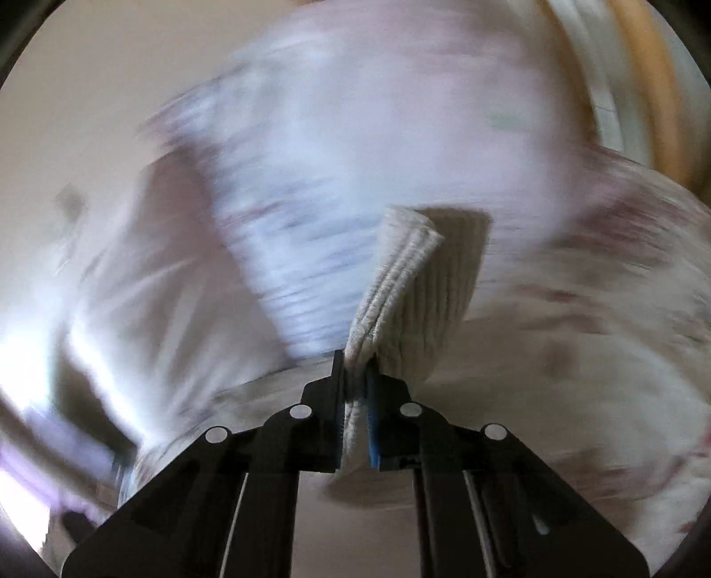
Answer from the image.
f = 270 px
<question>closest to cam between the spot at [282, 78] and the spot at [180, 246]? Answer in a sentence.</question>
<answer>Out of the spot at [282, 78] and the spot at [180, 246], closest to the camera is the spot at [282, 78].</answer>
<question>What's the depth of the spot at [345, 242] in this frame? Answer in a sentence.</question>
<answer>The z-distance from the camera to the spot at [345, 242] is 24.4 cm.</answer>
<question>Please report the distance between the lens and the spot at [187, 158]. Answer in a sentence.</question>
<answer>The distance between the lens and the spot at [187, 158] is 27.5 cm.</answer>
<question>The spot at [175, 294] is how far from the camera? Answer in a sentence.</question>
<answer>Relative to the camera, the spot at [175, 294] sits at a depth of 29.4 cm.</answer>
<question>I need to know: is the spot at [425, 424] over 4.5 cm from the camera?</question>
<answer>Yes.</answer>
